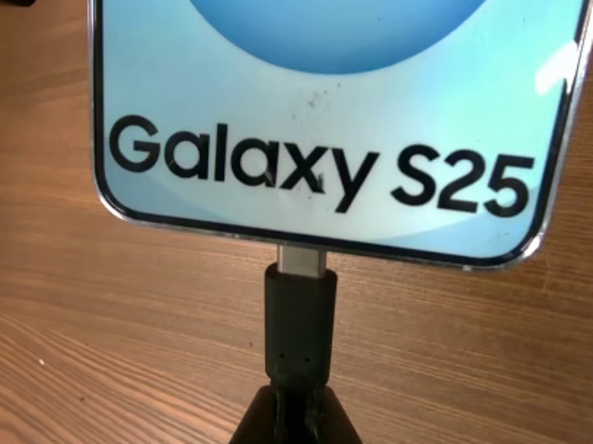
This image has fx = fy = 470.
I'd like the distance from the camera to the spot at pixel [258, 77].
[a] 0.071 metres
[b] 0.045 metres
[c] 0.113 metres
a

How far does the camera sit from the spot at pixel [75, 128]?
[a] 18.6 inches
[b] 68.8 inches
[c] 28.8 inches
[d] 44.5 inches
a

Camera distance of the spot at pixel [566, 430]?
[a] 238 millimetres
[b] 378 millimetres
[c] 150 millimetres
a

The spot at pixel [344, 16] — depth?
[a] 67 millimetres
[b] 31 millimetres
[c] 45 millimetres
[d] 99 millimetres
a

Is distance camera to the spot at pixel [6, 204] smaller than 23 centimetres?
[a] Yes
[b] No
b

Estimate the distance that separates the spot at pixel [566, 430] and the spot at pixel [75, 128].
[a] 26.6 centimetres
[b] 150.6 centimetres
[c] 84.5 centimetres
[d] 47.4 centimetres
d

